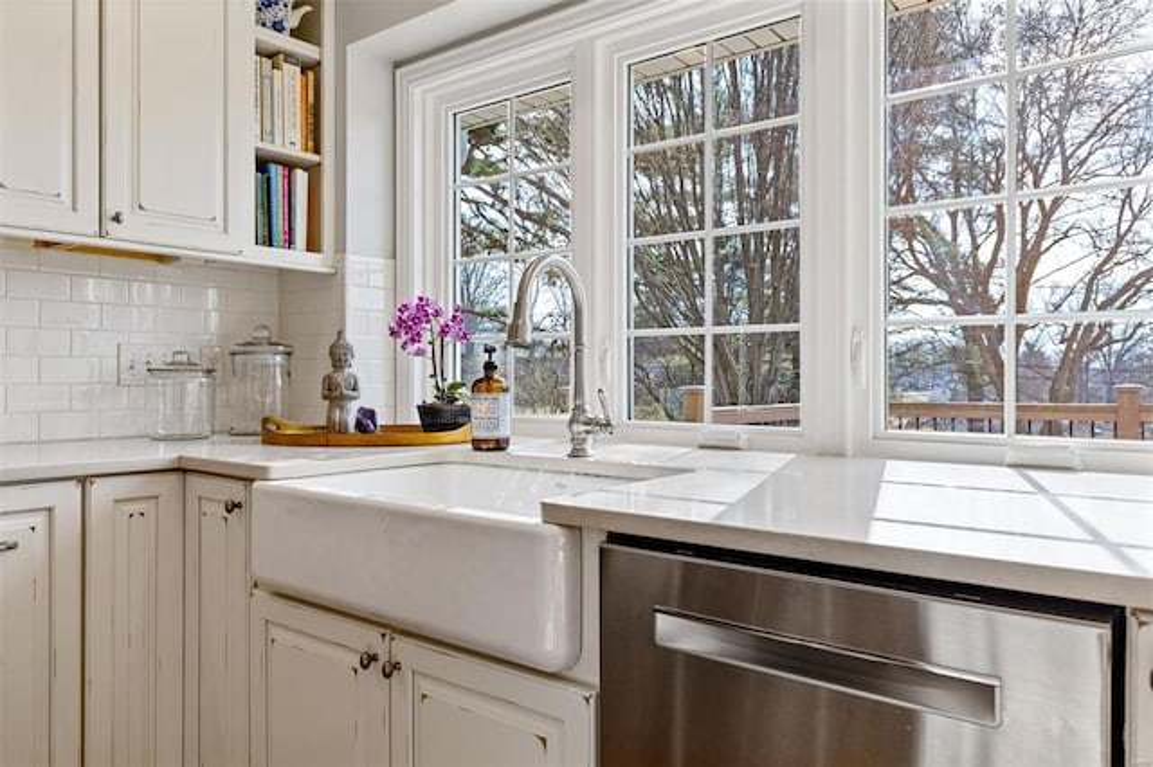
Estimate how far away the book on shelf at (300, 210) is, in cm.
254.9
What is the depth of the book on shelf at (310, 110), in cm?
259.4
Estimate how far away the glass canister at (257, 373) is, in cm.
252.1
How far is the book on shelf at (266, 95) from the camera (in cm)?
246.1
